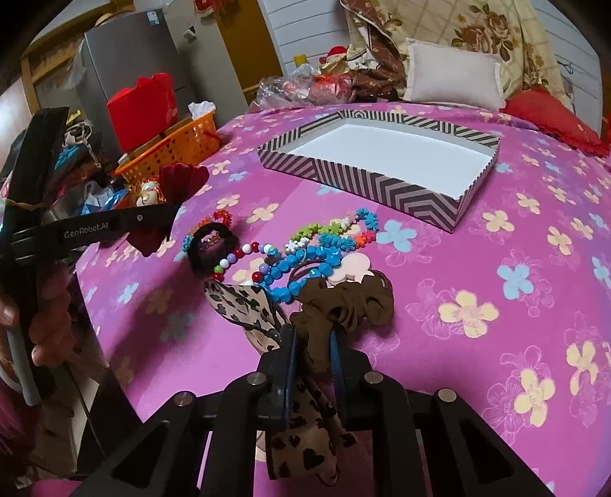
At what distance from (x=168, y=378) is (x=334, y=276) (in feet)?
0.54

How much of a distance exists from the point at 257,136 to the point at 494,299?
0.64 meters

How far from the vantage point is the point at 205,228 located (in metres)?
0.25

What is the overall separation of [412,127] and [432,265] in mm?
312

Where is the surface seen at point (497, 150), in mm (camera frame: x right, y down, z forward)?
(269, -148, 239)

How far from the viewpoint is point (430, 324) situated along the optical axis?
0.454 ft

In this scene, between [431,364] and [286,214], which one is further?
[286,214]

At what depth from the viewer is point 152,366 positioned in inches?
6.57

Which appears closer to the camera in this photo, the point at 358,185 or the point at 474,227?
the point at 474,227

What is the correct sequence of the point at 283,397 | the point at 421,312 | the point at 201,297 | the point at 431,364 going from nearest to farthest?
1. the point at 283,397
2. the point at 431,364
3. the point at 421,312
4. the point at 201,297

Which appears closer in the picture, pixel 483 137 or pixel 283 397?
pixel 283 397

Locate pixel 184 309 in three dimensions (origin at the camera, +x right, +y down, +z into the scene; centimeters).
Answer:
(-11.8, 5.7, 20.8)

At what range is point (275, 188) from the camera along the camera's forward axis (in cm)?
33.1

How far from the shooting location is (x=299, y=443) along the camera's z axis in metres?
0.07

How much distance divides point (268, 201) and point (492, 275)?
0.27m

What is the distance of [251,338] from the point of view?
14.7cm

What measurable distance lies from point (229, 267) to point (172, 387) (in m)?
0.13

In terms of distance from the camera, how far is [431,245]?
187 mm

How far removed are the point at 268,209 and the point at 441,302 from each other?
0.22 meters

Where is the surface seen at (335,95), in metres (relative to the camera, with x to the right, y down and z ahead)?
(0.111, -0.598, 0.795)

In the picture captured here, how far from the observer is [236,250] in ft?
0.78

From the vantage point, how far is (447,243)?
183 millimetres

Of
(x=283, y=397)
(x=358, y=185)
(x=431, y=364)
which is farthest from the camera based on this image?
(x=358, y=185)
